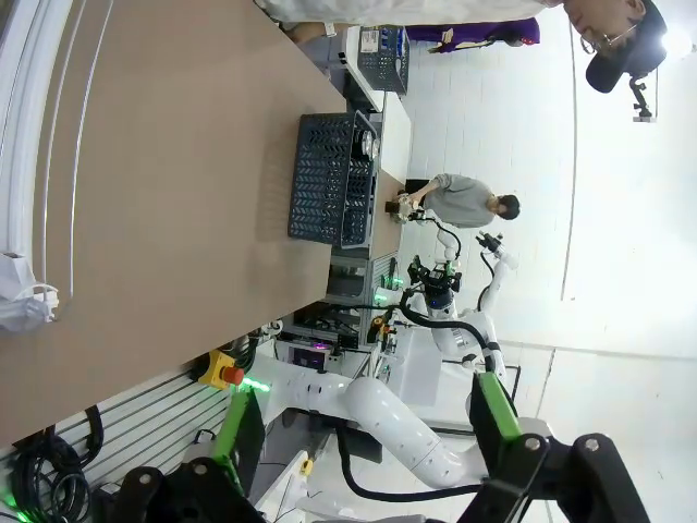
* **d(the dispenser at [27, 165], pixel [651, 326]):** 197 in.
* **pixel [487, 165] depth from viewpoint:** 160 in.
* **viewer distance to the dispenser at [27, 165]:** 10 in.
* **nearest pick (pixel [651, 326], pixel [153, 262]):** Pixel [153, 262].
